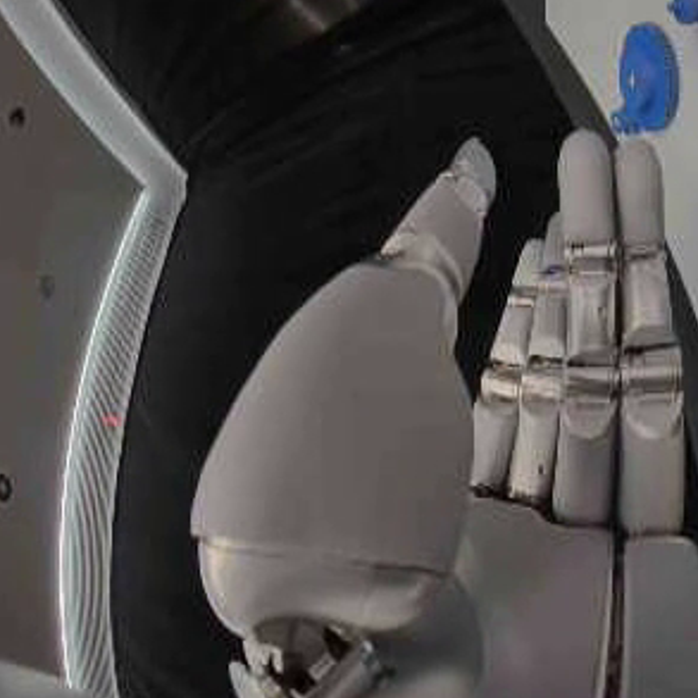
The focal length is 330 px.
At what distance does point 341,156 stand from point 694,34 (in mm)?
1162

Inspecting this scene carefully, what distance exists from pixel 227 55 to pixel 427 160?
1.128 metres

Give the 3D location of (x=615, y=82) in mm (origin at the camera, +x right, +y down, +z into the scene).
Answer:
(208, -177, 162)

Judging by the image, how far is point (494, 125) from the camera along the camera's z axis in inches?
32.00

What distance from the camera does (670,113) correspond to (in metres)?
0.106

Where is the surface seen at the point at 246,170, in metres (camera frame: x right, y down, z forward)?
(-0.529, -0.670, 1.474)

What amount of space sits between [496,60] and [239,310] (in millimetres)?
1190

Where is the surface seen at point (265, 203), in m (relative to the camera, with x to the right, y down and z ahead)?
(-0.363, -0.468, 1.294)

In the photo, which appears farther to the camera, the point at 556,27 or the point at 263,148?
the point at 263,148

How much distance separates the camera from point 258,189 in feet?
4.455

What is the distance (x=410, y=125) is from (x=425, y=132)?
73 mm

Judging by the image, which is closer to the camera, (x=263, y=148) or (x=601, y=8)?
(x=601, y=8)

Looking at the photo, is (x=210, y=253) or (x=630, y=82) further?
(x=210, y=253)

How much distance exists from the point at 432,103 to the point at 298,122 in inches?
26.28

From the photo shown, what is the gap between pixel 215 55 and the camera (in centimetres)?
127.4

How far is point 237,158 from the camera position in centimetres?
157.1

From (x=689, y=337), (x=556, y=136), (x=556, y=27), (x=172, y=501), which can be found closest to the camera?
(x=689, y=337)

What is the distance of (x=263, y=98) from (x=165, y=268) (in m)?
0.876

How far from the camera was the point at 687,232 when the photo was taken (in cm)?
12.5

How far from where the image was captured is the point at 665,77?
9.6 cm

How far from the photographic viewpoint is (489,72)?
0.874 m

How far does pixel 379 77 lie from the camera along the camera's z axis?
1.149m

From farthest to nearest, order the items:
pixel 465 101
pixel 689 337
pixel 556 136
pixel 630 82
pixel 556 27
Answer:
pixel 465 101 > pixel 556 136 > pixel 556 27 > pixel 689 337 > pixel 630 82
